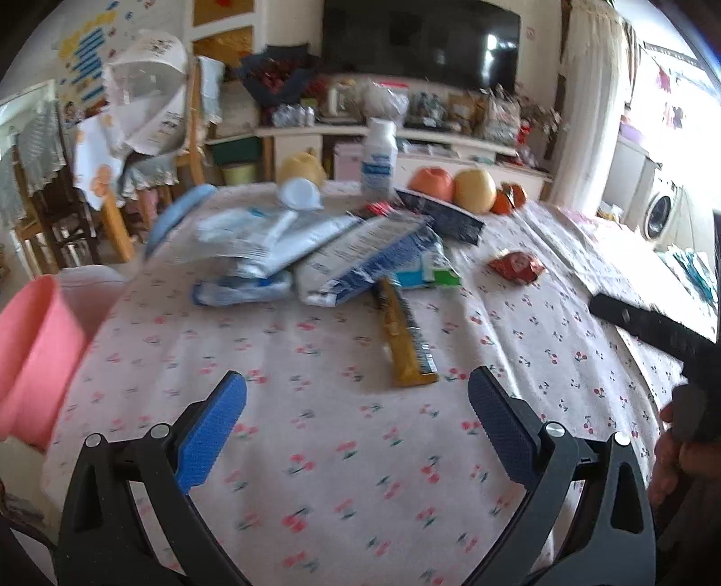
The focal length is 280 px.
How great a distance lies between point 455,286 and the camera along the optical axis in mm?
271

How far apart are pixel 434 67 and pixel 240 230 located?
167.6 cm

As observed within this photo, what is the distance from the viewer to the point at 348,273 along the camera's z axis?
22.8 cm

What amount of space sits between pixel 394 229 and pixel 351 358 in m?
0.130

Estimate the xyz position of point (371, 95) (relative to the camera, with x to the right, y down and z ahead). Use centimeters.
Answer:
(7.4, -97.6, 110.3)

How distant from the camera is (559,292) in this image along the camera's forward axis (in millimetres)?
282

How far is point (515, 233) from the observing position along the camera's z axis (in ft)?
1.286

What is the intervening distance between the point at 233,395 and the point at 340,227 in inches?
7.44

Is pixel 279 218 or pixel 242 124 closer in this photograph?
pixel 279 218

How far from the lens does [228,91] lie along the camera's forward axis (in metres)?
1.108

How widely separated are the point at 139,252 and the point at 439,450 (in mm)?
1561

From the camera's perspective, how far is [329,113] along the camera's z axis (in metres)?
1.174

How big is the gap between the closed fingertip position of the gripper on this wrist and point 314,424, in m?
0.066

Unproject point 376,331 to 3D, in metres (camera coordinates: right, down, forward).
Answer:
(0.016, 0.031, 0.228)

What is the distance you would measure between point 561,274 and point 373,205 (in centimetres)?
27.9

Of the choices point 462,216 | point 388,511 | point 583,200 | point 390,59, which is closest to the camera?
point 388,511

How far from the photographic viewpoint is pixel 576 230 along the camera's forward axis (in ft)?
1.407

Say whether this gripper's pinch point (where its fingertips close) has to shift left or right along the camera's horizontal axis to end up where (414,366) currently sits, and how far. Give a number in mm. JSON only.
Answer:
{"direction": "right", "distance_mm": 42}

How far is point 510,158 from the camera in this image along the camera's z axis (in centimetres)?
135.0

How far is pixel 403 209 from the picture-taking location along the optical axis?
353mm

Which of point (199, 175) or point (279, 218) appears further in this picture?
point (199, 175)

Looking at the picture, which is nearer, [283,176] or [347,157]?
[283,176]

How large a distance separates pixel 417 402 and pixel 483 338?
87 millimetres

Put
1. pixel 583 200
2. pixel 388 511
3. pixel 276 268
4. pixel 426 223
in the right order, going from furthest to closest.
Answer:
pixel 583 200 > pixel 426 223 > pixel 276 268 > pixel 388 511

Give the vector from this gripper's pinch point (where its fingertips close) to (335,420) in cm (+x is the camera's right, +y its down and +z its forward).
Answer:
(-1.3, 4.8, 3.7)

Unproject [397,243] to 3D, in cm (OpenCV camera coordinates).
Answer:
(3.7, -4.6, 24.6)

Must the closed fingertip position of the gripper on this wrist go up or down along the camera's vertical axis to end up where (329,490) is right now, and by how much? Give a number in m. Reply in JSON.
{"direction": "down", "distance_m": 0.080}
